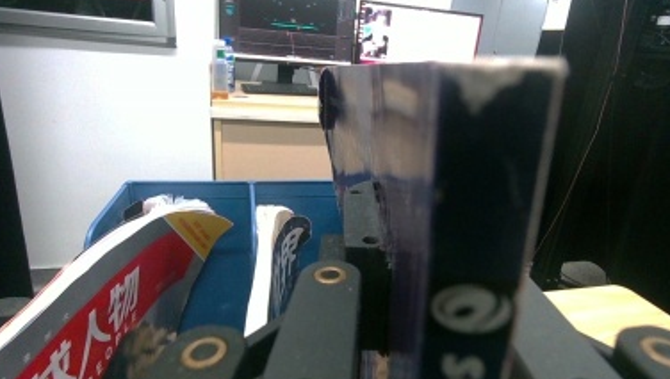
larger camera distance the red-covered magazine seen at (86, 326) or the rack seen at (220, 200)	rack
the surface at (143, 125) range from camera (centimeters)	138
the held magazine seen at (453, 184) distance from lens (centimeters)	5
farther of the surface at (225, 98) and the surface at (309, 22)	surface at (309, 22)
